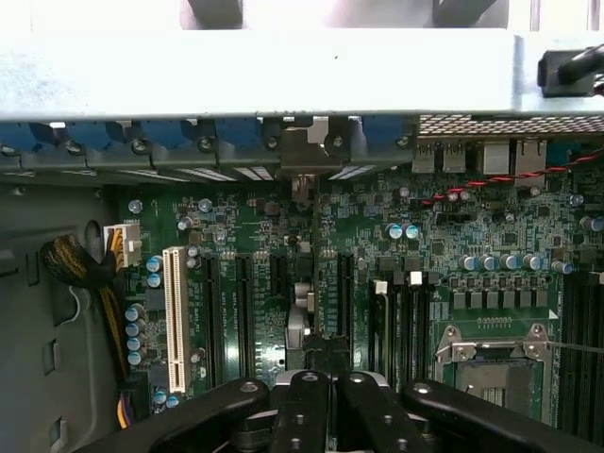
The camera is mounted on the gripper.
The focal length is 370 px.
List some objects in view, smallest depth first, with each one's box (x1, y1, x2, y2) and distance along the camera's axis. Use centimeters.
black cable bundle: [41, 233, 129, 383], 15.6 cm
white power connector: [103, 224, 142, 268], 20.6 cm
white PCI slot: [162, 247, 191, 393], 21.6 cm
blue capacitor: [146, 256, 163, 273], 21.8 cm
blue capacitor: [147, 273, 161, 289], 21.8 cm
black memory slot: [337, 253, 354, 351], 22.0 cm
blue capacitor: [401, 224, 419, 240], 22.0 cm
blue capacitor: [125, 303, 144, 322], 22.0 cm
black memory slot: [270, 252, 289, 297], 22.1 cm
black memory slot: [201, 255, 226, 388], 22.1 cm
blue capacitor: [126, 319, 145, 337], 22.2 cm
blue capacitor: [126, 337, 143, 351], 22.2 cm
blue capacitor: [127, 351, 143, 366], 22.2 cm
black memory slot: [413, 285, 431, 379], 22.4 cm
blue capacitor: [153, 390, 167, 405], 22.5 cm
black memory slot: [236, 254, 255, 378], 22.6 cm
green computer motherboard: [119, 167, 604, 425], 22.8 cm
black memory slot: [396, 286, 413, 383], 23.2 cm
black memory slot: [558, 273, 604, 445], 23.6 cm

